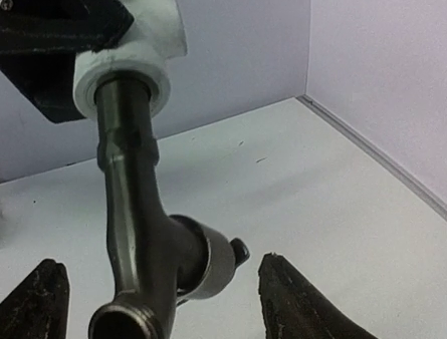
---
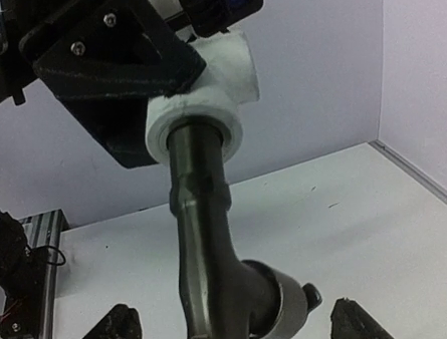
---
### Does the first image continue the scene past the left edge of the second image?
no

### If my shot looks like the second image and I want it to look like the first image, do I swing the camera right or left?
right

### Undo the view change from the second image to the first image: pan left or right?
left

